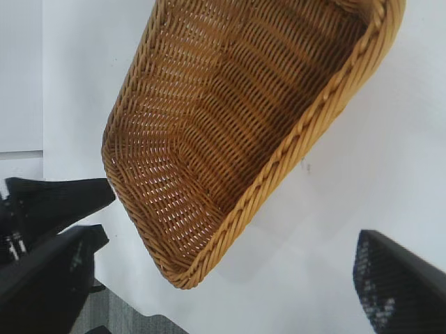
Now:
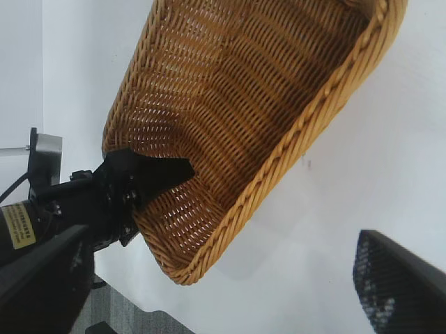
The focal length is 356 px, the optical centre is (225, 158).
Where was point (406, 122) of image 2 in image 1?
[404, 127]
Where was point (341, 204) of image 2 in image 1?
[339, 208]
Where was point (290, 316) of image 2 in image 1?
[289, 320]
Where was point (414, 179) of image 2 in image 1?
[412, 183]
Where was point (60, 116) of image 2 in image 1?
[60, 119]
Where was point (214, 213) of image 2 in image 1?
[213, 217]
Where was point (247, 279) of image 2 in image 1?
[246, 283]
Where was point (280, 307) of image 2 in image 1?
[279, 311]
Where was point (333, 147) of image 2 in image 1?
[332, 151]
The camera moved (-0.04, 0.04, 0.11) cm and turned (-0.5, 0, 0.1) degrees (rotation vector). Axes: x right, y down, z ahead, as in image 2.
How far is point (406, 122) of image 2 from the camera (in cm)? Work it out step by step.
In image 1: (404, 127)
Lens distortion: small
Without the rotation = (404, 127) rotated by (0.5, 0, -0.1) degrees = (404, 124)
Parallax in x = 404 - 406 = -2 px, too small to triangulate
Estimated depth ~ 24.9 cm
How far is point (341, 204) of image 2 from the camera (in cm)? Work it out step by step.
In image 1: (339, 208)
Lens distortion: small
Without the rotation = (339, 208) rotated by (0.5, 0, -0.1) degrees = (339, 205)
Parallax in x = 339 - 341 = -2 px, too small to triangulate
Estimated depth ~ 28.2 cm
